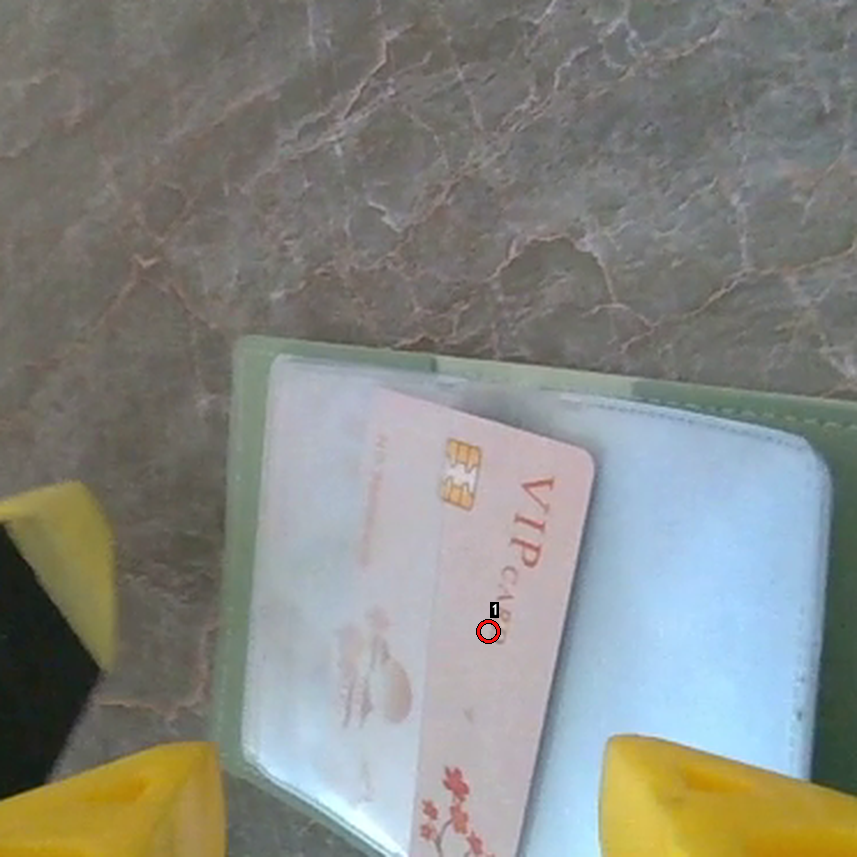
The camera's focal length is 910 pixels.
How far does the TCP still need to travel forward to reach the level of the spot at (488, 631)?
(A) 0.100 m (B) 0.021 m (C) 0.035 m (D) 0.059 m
D
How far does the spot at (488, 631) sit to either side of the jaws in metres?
Right: 0.014 m.
